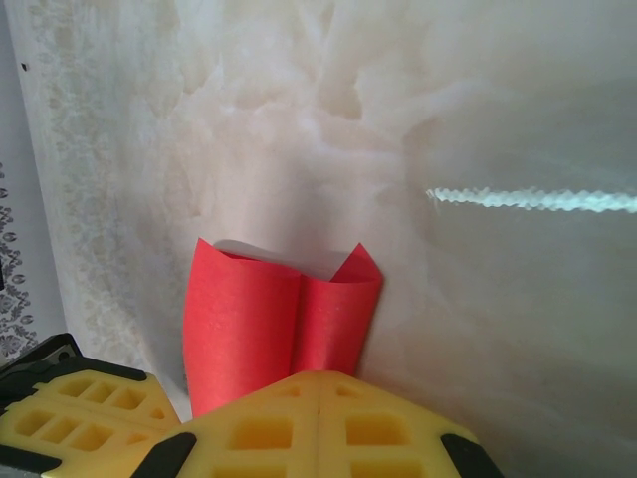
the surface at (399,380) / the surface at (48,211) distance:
53.7 centimetres
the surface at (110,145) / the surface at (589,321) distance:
24.1 centimetres
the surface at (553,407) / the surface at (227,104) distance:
11.2 centimetres
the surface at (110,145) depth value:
22.4 centimetres
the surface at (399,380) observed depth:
8.5 centimetres
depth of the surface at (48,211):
48.3 centimetres
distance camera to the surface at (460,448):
5.9 centimetres
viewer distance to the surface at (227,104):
12.0 centimetres
